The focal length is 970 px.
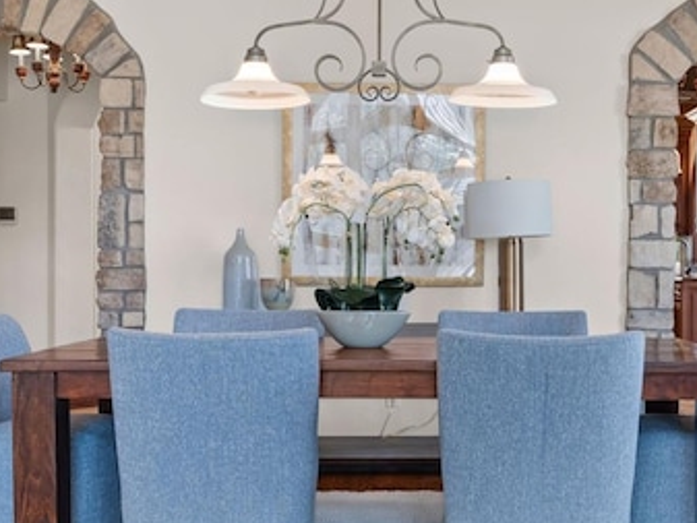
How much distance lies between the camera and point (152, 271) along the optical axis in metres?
5.06

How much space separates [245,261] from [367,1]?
4.91 ft

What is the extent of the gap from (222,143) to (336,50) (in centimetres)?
76

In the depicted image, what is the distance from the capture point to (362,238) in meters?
3.18

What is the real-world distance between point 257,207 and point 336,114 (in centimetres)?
63

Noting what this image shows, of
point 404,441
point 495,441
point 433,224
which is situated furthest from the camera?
point 404,441

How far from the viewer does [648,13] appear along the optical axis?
502 cm

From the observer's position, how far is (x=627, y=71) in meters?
5.01

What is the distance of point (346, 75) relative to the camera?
5.06 meters

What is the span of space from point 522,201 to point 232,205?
5.13 ft

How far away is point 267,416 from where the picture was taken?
2.47 meters

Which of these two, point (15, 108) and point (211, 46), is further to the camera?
point (15, 108)

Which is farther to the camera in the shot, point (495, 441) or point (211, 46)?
point (211, 46)

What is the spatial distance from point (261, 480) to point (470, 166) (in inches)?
112

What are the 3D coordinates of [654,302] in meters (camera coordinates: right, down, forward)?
(1.57, 0.21, 4.95)

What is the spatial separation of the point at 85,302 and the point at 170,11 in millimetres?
3301

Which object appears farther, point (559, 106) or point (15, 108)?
point (15, 108)

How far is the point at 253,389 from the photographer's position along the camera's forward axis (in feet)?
8.06

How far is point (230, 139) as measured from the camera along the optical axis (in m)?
5.07

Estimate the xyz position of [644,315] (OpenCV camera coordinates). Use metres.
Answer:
(1.51, 0.28, 4.95)

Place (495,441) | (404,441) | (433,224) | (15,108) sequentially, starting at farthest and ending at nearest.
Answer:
1. (15,108)
2. (404,441)
3. (433,224)
4. (495,441)

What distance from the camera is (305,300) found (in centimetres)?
506

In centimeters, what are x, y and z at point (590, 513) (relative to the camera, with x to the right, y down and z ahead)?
(62, 65, 247)
